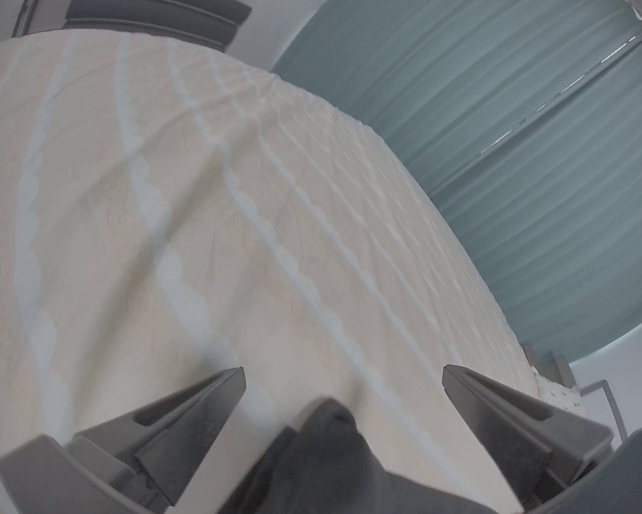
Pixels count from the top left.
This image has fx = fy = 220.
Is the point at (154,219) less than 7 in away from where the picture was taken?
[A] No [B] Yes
[B]
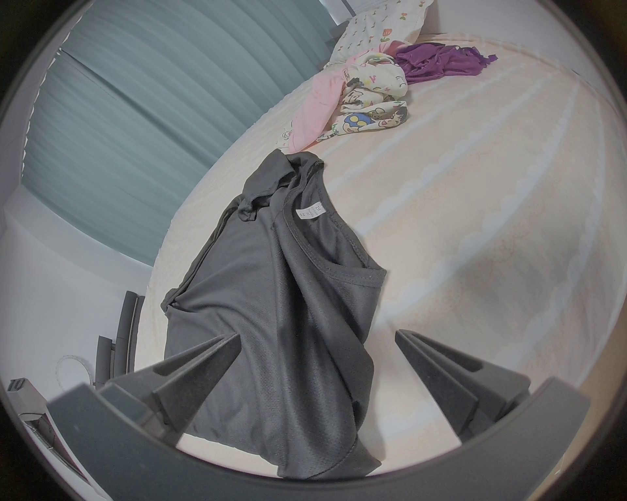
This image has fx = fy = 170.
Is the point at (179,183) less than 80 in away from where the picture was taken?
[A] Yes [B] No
[A]
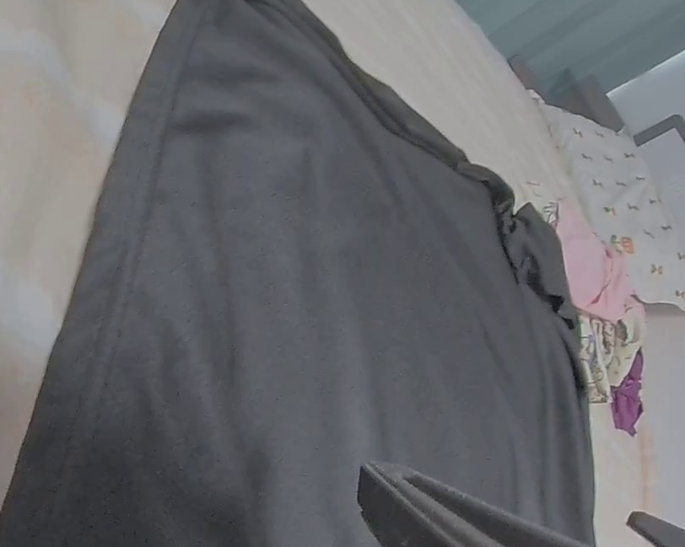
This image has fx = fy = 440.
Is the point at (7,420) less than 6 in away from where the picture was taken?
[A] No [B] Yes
[B]
